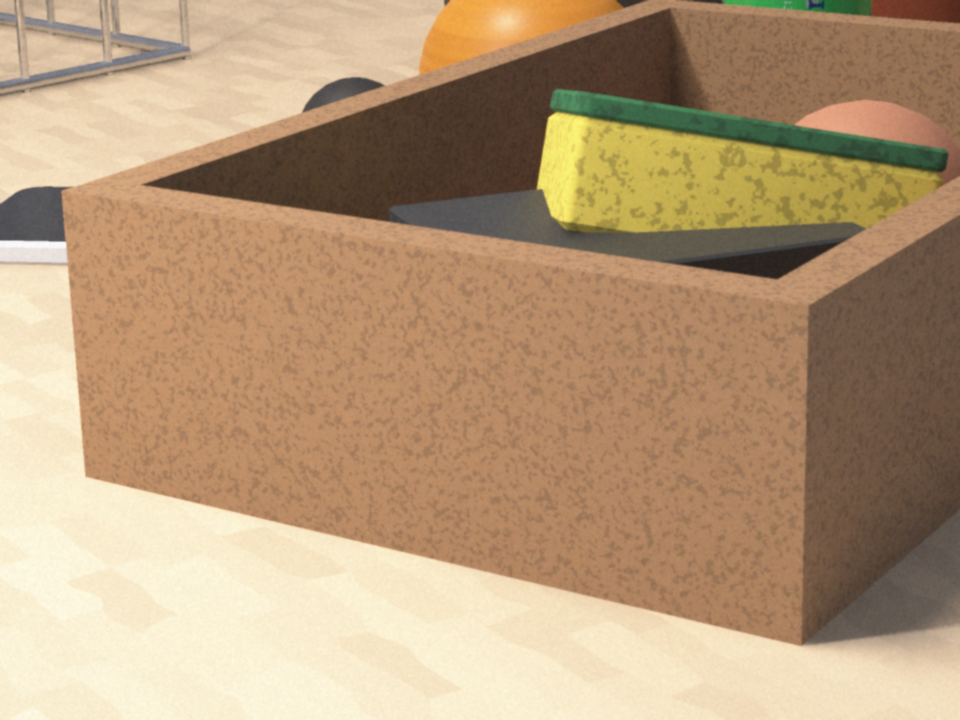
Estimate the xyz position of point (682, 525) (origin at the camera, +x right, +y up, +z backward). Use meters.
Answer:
(0.043, -0.035, -0.504)

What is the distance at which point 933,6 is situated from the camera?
0.900m

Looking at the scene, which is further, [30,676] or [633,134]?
[633,134]

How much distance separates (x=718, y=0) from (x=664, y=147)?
421 millimetres

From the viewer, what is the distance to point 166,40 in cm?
116.8

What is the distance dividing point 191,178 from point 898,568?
20.2 cm

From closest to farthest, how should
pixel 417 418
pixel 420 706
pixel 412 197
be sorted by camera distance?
pixel 420 706 → pixel 417 418 → pixel 412 197

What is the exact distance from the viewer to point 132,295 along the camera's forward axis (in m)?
0.573

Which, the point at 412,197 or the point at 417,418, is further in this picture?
the point at 412,197

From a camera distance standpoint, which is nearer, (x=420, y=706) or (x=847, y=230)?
(x=420, y=706)

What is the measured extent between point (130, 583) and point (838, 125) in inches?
9.84

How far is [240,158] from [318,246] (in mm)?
84

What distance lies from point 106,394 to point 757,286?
0.601 feet

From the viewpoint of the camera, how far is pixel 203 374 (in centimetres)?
56.7

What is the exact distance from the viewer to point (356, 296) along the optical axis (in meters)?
0.535

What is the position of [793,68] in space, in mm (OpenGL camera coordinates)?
(103, 96, -778)

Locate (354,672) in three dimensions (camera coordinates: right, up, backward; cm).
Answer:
(-2.6, -6.5, -48.9)

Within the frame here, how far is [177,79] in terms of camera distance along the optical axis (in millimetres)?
1076

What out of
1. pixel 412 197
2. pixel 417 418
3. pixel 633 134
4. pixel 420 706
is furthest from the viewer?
pixel 412 197

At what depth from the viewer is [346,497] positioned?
55.3cm

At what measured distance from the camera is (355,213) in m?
0.659

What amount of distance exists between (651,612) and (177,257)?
143 mm

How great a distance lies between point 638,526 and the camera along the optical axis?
1.673 ft
